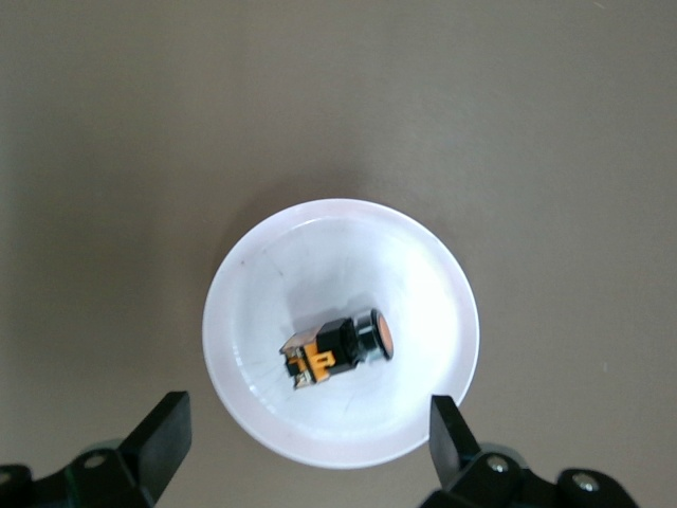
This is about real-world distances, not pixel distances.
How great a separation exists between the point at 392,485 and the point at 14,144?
37.0 cm

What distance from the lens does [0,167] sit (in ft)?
0.958

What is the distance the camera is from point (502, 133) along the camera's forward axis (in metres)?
0.272

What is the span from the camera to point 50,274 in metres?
0.299

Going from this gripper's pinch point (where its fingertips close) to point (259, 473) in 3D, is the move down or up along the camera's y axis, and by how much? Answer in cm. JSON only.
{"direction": "down", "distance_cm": 10.5}

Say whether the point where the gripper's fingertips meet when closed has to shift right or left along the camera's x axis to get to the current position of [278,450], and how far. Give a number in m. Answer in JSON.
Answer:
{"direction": "left", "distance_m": 0.033}

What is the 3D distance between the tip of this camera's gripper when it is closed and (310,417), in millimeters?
145

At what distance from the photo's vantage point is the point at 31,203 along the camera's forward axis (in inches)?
11.57

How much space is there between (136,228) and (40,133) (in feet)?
0.310

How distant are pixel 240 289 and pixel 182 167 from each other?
0.310 ft

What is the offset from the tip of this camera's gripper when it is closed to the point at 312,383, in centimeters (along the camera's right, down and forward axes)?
(-0.7, 2.1, 9.4)

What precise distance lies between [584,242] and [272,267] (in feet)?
0.703

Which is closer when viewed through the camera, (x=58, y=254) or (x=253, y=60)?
(x=253, y=60)

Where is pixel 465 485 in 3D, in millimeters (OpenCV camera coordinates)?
(30, 55, 97)

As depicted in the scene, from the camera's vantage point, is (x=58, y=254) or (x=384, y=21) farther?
(x=58, y=254)

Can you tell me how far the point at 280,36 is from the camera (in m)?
0.273

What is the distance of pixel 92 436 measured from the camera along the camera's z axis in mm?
311

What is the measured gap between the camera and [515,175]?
0.274 metres

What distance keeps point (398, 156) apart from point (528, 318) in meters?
0.144

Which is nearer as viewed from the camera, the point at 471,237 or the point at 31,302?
the point at 471,237

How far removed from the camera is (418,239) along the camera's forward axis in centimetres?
26.9

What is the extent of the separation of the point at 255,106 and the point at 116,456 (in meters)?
0.230

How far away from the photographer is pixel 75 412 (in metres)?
0.310

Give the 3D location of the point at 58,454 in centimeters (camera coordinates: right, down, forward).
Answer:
(-21.9, 15.4, 31.4)

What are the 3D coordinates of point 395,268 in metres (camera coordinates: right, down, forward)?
(0.037, 0.009, 0.280)
